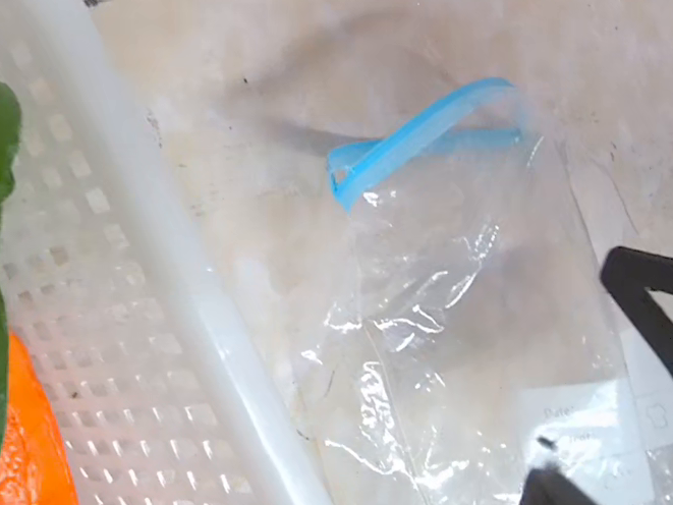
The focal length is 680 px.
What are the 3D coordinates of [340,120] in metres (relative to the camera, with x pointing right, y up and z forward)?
(0.000, 0.065, 0.361)

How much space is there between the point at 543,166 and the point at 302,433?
0.244m

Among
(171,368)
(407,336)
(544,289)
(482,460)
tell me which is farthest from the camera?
(544,289)

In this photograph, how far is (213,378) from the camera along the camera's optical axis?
18.3cm

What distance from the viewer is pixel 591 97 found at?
527 mm

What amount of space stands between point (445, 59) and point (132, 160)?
0.294m

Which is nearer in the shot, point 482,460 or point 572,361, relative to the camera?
point 482,460

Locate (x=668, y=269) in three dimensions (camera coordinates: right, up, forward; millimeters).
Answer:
(106, -2, 264)

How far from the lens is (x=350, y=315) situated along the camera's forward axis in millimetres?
359

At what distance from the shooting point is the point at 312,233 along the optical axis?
1.128ft

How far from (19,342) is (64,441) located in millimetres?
42

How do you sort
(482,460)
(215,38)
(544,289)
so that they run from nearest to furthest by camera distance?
(215,38) < (482,460) < (544,289)

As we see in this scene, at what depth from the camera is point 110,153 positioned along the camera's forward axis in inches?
6.38

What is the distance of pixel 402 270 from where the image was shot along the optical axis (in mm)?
386

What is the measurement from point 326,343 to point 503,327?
134 mm

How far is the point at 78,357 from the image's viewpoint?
0.685ft

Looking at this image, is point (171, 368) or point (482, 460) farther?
point (482, 460)

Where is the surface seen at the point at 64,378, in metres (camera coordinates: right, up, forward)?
(-0.088, -0.038, 0.217)

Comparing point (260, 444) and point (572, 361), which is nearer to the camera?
point (260, 444)

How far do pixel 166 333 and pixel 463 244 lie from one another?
0.869 ft

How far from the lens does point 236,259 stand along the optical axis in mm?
313

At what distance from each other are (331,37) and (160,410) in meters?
0.224

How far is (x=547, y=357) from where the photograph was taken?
464mm
